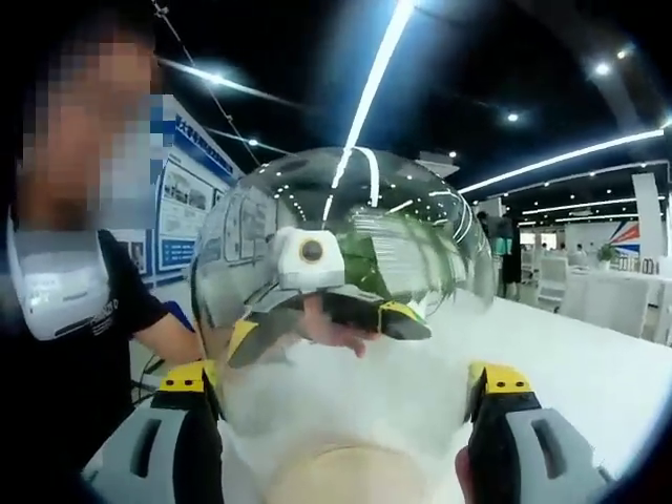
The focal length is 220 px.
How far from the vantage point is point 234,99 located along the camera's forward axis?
2035mm

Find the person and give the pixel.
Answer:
[74,315]

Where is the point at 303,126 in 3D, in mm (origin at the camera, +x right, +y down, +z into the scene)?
(-604, -1928, 2805)

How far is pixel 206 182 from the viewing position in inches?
93.88

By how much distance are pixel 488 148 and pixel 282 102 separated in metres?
3.101

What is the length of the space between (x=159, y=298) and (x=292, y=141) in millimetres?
2973

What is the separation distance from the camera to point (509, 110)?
1736 millimetres

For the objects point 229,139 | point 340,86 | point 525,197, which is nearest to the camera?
point 340,86

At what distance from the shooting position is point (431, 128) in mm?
2642

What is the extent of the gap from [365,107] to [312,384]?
8.718ft

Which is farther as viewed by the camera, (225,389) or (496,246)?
(496,246)

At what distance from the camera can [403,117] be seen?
251.4 centimetres

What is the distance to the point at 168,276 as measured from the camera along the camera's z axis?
164.9 centimetres

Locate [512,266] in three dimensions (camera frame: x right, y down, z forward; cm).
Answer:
(272.7, 12.0, 289.5)

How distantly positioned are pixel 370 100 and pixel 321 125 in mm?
1065

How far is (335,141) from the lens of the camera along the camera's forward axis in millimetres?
3175

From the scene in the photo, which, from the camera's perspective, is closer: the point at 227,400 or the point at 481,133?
the point at 227,400

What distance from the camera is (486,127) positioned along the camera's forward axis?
2241 millimetres
